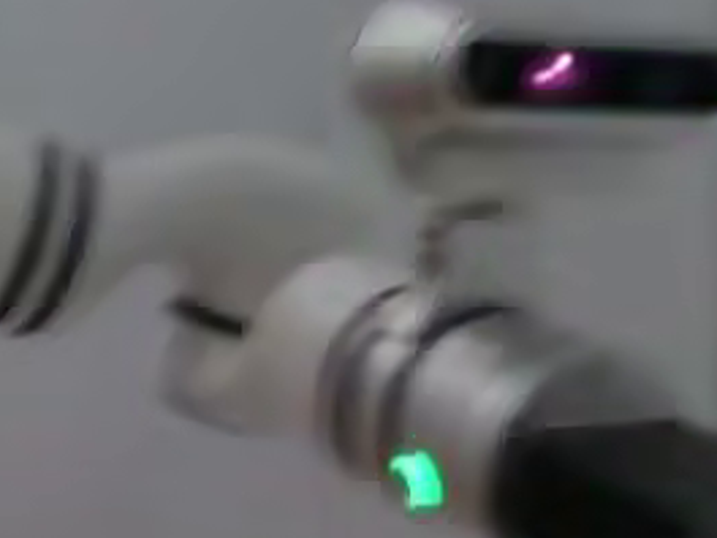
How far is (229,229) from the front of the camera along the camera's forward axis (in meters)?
0.512

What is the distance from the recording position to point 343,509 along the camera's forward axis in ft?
5.132

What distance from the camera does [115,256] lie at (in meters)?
0.505

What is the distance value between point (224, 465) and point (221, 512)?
0.046 m

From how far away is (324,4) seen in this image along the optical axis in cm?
145.6

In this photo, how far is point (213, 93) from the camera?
148.0cm

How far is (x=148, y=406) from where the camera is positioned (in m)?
1.550

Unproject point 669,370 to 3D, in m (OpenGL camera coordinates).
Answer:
(0.286, -0.093, -1.525)

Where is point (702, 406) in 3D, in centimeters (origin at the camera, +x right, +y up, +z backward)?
(31.7, -12.6, -153.2)

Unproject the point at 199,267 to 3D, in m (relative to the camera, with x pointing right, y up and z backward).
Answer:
(-0.050, 0.000, -0.519)

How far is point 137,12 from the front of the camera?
4.808 ft

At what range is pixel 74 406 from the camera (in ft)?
5.098

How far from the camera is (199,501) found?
1570 mm

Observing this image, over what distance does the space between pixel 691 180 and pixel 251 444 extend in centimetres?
47.4
